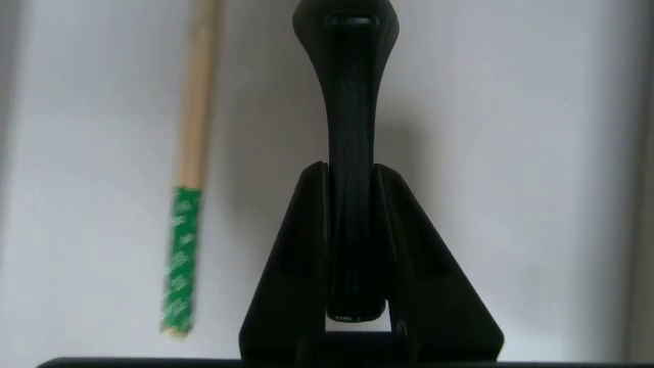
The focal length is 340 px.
chopsticks position in the image: (189, 194)
viewer distance to the surface at (508, 138): 17.9 cm
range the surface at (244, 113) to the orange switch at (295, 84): no orange switch in view
